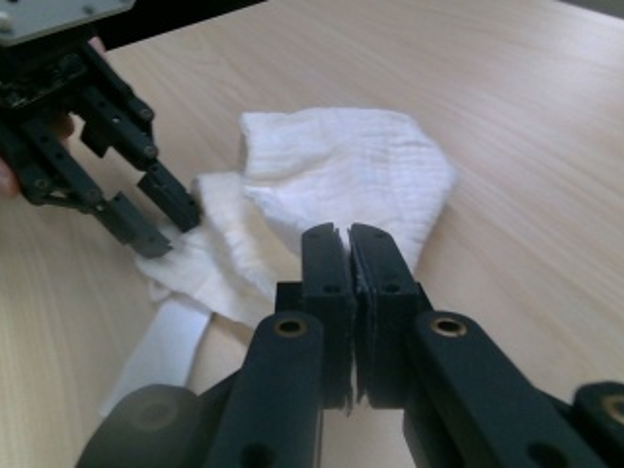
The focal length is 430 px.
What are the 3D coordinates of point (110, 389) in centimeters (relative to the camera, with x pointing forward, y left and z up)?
(19.3, 9.3, -7.1)

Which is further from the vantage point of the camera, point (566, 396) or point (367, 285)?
point (566, 396)

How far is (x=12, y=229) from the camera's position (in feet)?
0.89

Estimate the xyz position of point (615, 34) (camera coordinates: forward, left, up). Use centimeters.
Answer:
(39.1, -27.9, 18.4)

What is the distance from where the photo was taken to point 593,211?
0.25 metres

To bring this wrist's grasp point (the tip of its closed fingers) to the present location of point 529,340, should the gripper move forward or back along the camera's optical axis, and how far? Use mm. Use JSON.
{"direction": "forward", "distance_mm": 83}

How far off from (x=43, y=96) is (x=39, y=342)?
0.403 feet

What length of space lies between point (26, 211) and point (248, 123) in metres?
0.17

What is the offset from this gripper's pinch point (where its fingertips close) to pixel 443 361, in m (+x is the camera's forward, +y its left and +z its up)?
(-0.050, -0.012, -0.012)

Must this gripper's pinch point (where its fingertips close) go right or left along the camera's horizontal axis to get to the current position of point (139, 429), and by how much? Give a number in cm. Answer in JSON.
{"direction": "left", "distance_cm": 2.8}

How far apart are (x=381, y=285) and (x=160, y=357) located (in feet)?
0.51

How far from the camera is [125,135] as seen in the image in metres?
0.23

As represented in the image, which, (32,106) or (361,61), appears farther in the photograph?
(361,61)

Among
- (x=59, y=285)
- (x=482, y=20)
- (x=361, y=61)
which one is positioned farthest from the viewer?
(x=482, y=20)

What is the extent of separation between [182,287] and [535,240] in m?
0.19

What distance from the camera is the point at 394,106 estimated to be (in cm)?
33.6

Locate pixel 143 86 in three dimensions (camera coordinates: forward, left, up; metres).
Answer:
(0.396, 0.159, 0.139)

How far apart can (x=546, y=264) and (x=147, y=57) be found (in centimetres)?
41.8

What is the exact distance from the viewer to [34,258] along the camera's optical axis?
0.833 feet

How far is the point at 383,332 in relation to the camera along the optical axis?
3.08 inches

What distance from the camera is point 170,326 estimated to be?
21.3 cm

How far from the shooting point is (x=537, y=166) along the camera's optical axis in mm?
277

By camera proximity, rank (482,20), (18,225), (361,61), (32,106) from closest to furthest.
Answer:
1. (32,106)
2. (18,225)
3. (361,61)
4. (482,20)

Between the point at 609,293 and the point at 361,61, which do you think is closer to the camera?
the point at 609,293

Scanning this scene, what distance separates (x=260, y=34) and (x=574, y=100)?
0.31 metres

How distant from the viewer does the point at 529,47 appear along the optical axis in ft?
1.27

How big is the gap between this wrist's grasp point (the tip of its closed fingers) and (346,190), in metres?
0.11
